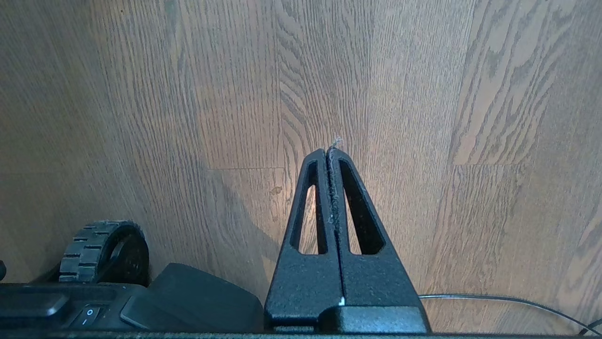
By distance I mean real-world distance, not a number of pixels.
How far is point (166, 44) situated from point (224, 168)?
191 mm

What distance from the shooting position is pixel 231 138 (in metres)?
0.46

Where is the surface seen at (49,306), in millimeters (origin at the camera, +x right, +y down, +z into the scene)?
(-272, 144, 326)

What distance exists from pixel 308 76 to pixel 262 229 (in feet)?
0.87

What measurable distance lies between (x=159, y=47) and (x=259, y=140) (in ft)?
0.60

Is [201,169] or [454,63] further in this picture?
[201,169]

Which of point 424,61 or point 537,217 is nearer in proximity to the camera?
point 424,61

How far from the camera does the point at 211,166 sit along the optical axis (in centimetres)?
47.7

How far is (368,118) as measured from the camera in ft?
1.42

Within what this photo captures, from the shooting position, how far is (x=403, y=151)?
1.476 ft

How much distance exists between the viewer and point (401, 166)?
0.46 meters

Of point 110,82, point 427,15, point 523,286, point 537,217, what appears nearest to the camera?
point 427,15

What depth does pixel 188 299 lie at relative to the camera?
0.45m

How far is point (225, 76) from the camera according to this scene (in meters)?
0.42

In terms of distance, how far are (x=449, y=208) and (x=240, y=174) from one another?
33.9 centimetres

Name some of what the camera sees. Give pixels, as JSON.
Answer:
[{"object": "thin cable", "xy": [508, 299]}]

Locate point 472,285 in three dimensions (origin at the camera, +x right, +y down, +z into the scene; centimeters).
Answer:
(30.9, 20.3, 54.4)

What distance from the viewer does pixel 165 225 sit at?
526 millimetres
